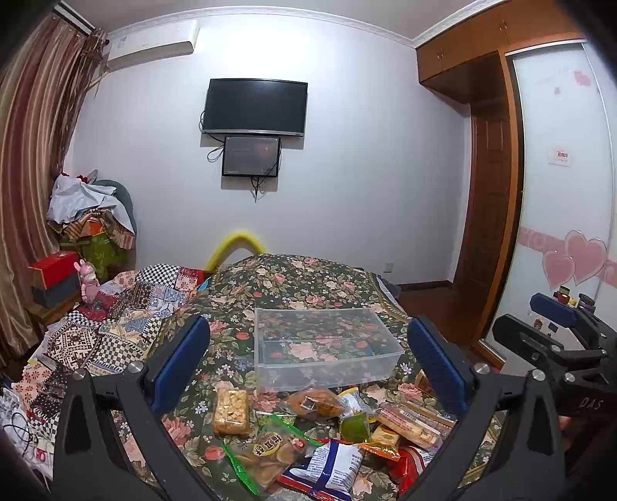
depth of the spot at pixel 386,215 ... 6.4 feet
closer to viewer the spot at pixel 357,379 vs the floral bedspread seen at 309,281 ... The spot at pixel 357,379
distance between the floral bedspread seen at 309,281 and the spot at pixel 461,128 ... 7.7 feet
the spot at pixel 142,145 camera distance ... 4.4 feet
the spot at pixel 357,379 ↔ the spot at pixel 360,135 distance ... 5.8 feet
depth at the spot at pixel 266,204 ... 5.6 feet
